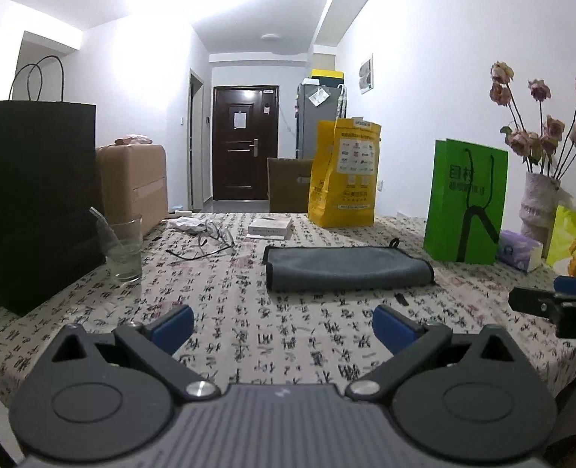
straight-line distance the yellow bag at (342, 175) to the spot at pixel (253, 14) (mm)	3309
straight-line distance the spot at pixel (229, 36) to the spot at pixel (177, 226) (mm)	3981
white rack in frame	No.
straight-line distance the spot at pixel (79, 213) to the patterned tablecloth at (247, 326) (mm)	366
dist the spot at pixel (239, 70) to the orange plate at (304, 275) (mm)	Not visible.
